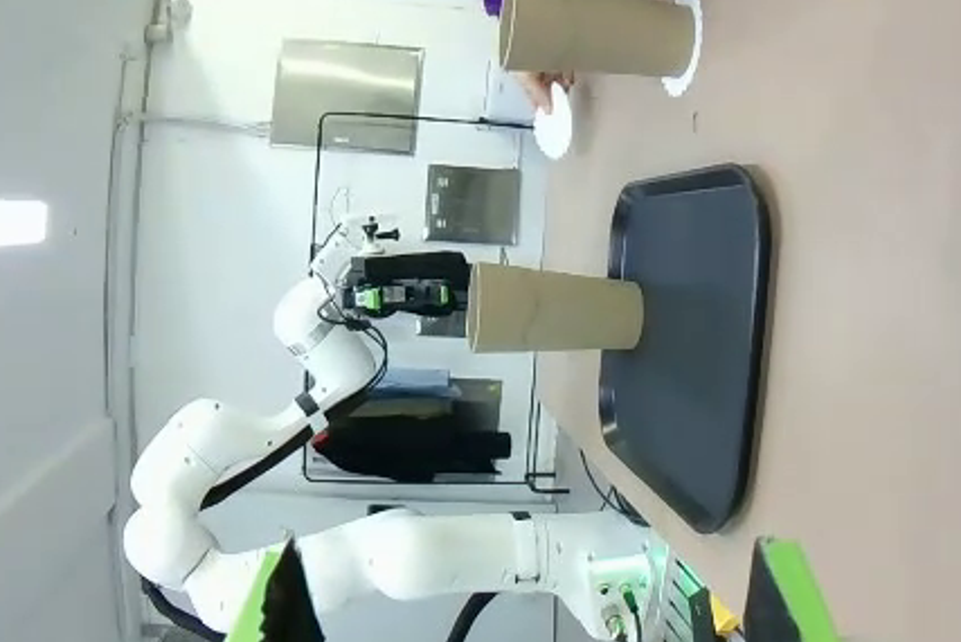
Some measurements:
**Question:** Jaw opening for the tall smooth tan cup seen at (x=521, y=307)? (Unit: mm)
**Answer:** Roughly 70mm.

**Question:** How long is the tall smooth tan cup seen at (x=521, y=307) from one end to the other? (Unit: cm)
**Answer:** I'd say 16.2cm.

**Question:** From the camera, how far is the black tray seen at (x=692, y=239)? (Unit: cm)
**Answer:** Maybe 63.9cm.

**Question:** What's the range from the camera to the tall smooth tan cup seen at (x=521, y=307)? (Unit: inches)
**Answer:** Roughly 28.4in.

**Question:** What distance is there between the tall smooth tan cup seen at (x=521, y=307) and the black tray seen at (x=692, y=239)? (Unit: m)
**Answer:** roughly 0.168m

